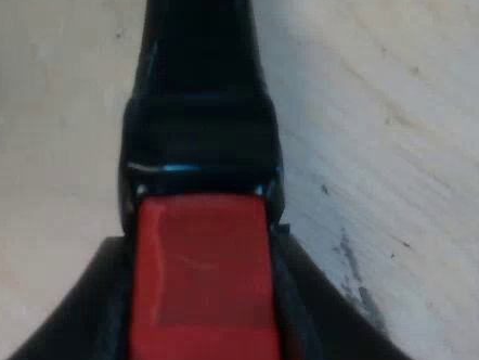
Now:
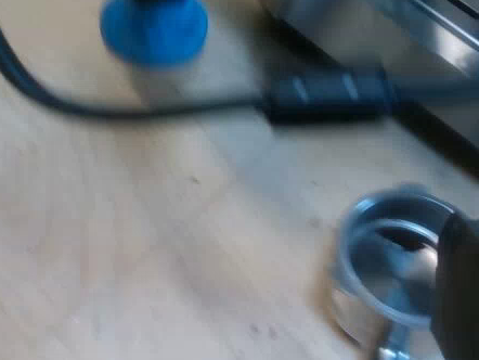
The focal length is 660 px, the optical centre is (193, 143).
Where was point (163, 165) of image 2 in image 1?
out of view
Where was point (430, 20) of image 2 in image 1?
out of view
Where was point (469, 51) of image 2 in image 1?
out of view
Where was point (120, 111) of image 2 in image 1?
out of view
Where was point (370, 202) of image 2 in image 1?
out of view
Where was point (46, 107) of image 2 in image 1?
out of view
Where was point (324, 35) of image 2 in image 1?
out of view
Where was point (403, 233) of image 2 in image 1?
out of view
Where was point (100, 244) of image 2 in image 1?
out of view
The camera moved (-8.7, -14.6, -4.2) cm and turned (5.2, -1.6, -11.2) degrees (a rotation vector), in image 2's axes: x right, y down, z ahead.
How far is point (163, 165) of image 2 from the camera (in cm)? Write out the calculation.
Same point in image 1: out of view, so can't triangulate
Estimated depth ≈ 30.9 cm
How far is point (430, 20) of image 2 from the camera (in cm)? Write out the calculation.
Same point in image 1: out of view, so can't triangulate
Estimated depth ≈ 29.9 cm
